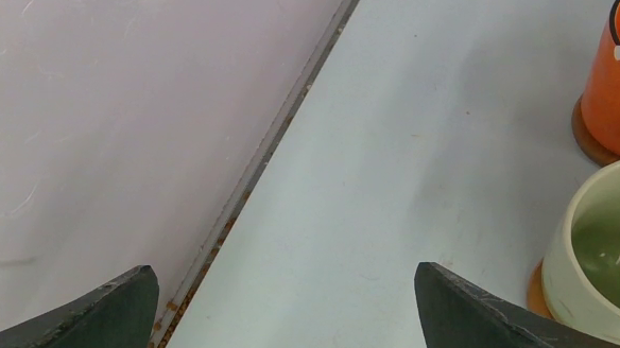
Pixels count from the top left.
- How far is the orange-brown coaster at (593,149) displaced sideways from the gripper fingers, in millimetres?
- 210 millimetres right
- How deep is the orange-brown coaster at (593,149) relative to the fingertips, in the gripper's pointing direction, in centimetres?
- 15.3 centimetres
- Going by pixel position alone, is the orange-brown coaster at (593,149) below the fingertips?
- no
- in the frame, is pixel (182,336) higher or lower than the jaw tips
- lower
